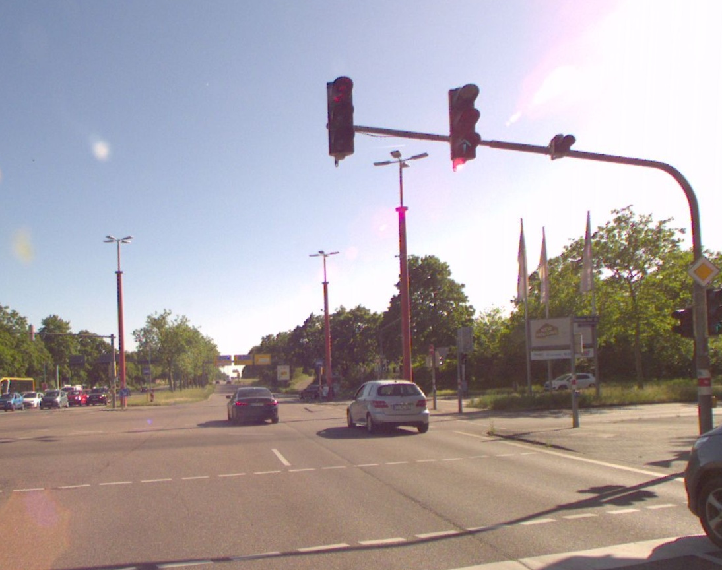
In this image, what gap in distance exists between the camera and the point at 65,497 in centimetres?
816

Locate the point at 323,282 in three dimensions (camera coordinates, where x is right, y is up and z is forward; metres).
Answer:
(-3.60, 0.19, 56.62)

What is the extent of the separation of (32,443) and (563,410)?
2389 cm

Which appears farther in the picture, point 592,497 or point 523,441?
point 523,441

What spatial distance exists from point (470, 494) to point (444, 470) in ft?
8.34

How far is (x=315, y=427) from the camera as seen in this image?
72.4ft

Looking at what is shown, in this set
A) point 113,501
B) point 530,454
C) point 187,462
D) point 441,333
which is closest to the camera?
point 113,501

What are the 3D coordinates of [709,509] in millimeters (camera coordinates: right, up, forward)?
(3147, -2128, 6787)

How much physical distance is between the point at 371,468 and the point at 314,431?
347 inches

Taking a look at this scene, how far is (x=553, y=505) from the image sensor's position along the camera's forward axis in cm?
848

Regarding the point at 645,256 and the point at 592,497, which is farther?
the point at 645,256

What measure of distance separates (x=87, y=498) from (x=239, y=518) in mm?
2579

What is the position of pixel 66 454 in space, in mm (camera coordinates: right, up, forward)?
(-6670, -3752, 13185)

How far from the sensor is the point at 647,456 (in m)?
14.2

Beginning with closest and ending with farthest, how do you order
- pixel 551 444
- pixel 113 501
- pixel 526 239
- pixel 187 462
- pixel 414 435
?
pixel 113 501 < pixel 187 462 < pixel 551 444 < pixel 414 435 < pixel 526 239

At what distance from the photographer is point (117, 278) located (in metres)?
45.8

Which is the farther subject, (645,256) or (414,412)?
(645,256)

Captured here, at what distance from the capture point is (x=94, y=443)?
15895 millimetres

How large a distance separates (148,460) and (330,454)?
12.9 feet

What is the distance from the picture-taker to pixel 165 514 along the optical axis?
728 cm

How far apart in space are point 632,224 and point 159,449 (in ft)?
113

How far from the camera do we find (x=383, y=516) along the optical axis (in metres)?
7.42

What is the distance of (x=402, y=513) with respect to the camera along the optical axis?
25.2 ft
